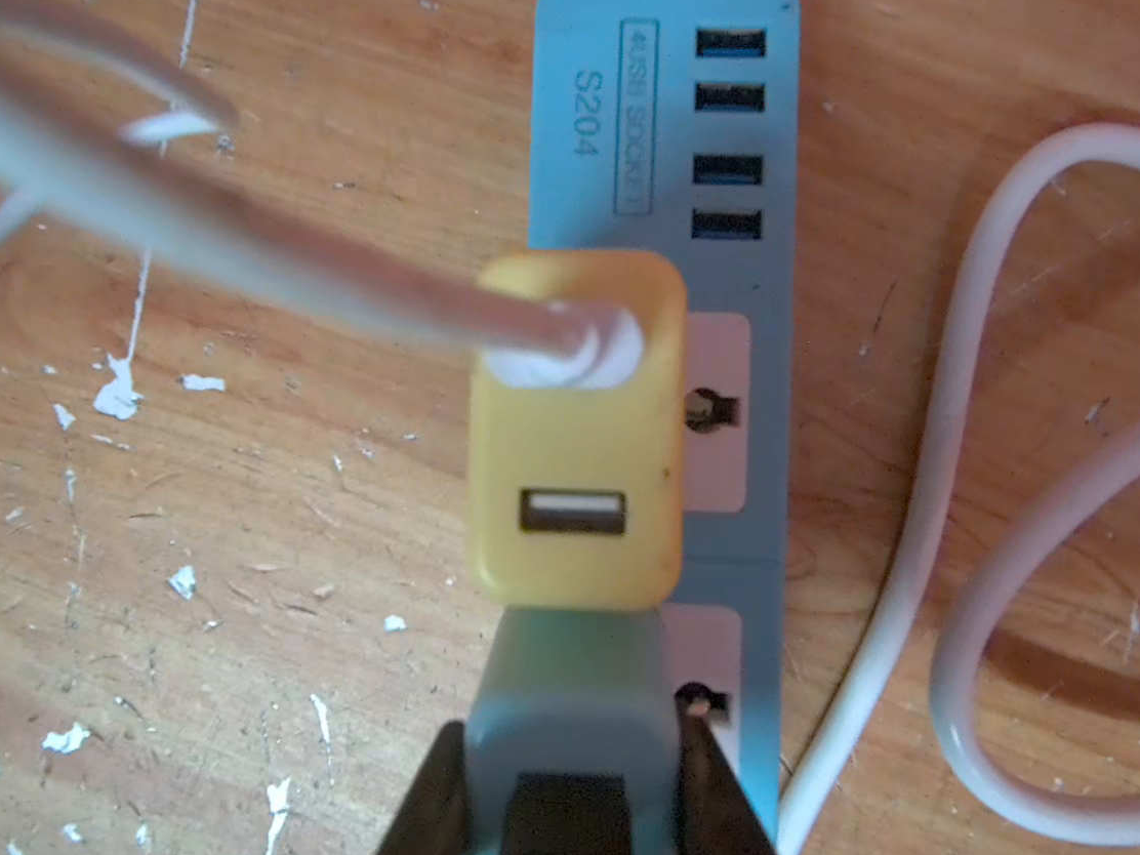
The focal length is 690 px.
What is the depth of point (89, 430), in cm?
16.4
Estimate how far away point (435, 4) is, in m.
0.161
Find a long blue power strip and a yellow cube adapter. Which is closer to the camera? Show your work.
Long blue power strip: pixel (668, 41), depth ≈ 12.9 cm
Yellow cube adapter: pixel (572, 455), depth ≈ 9.1 cm
Compare the depths: 9.1 < 12.9
Closer: yellow cube adapter
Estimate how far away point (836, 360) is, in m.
0.154
